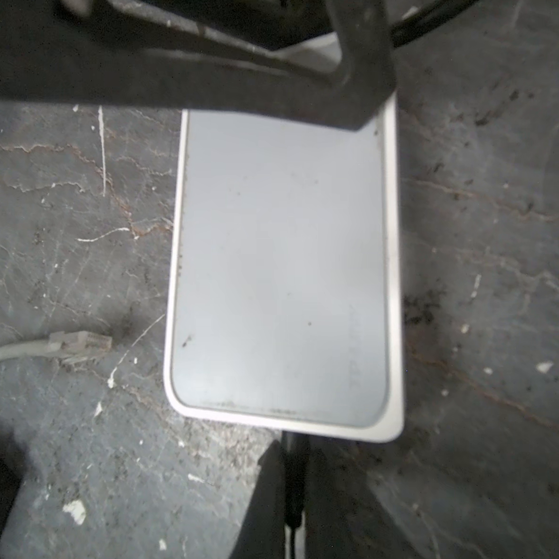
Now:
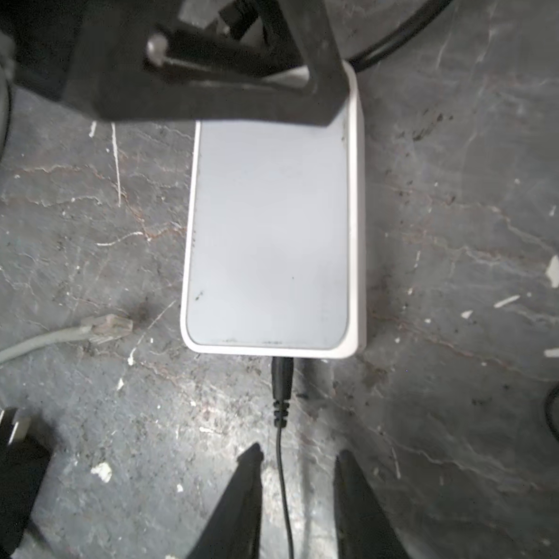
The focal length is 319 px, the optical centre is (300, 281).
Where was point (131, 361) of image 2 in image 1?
[111, 383]
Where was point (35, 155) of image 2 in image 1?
[14, 131]
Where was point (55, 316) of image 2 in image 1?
[30, 321]
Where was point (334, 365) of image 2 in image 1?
hidden
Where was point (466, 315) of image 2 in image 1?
[543, 368]
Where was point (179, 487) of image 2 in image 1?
[162, 544]
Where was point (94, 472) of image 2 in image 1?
[66, 510]
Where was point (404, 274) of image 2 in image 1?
[457, 305]
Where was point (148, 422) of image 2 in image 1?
[129, 459]
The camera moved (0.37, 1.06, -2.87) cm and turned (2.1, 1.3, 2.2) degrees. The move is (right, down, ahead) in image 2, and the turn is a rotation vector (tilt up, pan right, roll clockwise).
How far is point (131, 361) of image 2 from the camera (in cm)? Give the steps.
Same point in image 1: (111, 383)
Lens distortion: small, but non-square pixels can throw off triangulation
Depth by eye ~ 15.8 cm
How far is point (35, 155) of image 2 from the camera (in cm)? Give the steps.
Same point in image 1: (14, 131)
Lens distortion: small, but non-square pixels can throw off triangulation
Depth by eye ~ 21.2 cm
